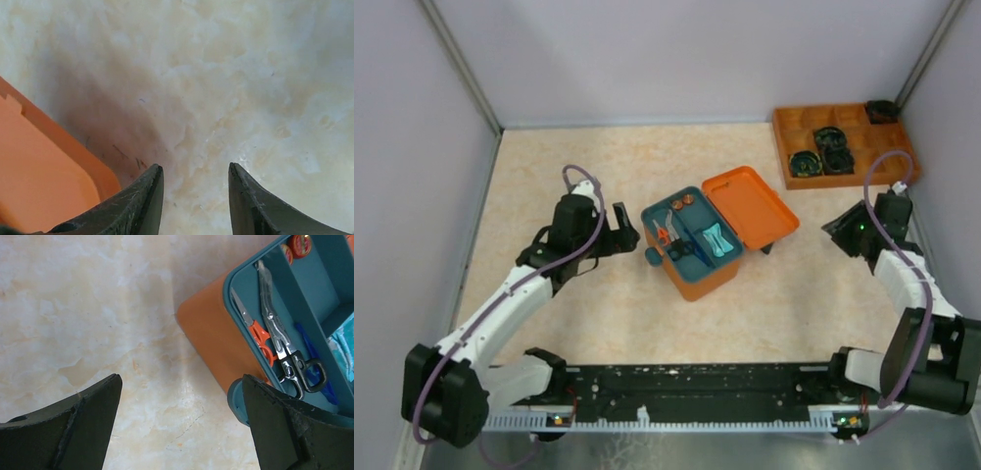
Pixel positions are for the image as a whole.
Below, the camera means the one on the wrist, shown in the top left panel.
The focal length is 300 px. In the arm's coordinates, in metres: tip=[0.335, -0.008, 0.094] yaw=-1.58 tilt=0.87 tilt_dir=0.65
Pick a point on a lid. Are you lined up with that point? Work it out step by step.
Lid: pixel (13, 161)
Going straight down, the gripper lands at: (263, 137)
Offset right in the picture ≈ -0.195 m
Offset up in the picture ≈ -0.035 m
Picture right, in the arm's axes = (cos(yaw), sin(yaw)) = (cos(-1.58), sin(-1.58)) = (-0.009, -1.000)
Picture up, in the arm's axes = (-sin(yaw), cos(yaw)) = (1.000, -0.009)
Move = offset right × picture right + offset up × picture up = -0.195 × (-0.009, -1.000) + (-0.035) × (1.000, -0.009) = (-0.033, 0.195) m
New position = tip + move = (0.335, -0.008) + (-0.033, 0.195) = (0.302, 0.187) m
Distance to move = √((-0.033)² + 0.195²) = 0.198 m
Lined up (within 0.02 m)? 0.198 ≥ 0.02, so no
